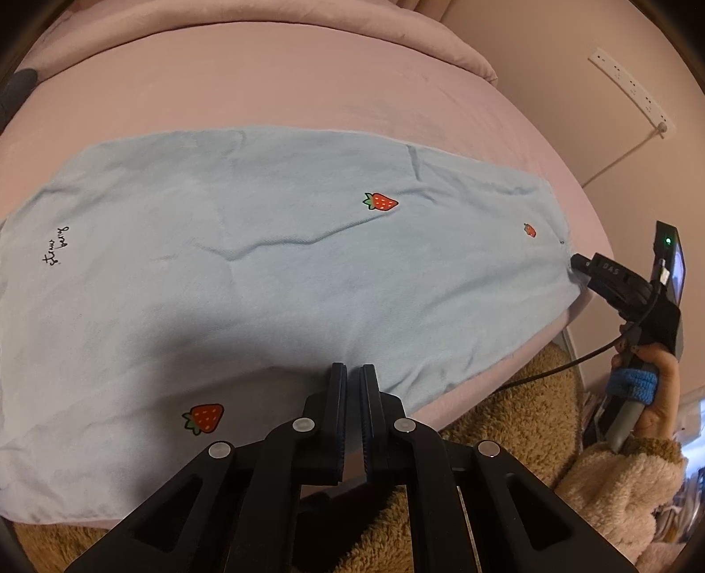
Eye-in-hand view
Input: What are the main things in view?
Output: Blue cloth with strawberries, pink bedding, black gripper jaws, a hand holding a black device, a cable, a power strip
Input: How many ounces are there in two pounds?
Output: 32 ounces
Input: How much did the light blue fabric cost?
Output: The photo doesn't show its price, so I can't tell.
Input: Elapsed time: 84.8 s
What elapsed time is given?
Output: 84.8 s
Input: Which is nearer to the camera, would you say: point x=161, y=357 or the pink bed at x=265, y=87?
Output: Point x=161, y=357
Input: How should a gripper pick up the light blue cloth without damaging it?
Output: Pinch it gently at an edge or corner and lift slowly so it doesn't snag or stretch.
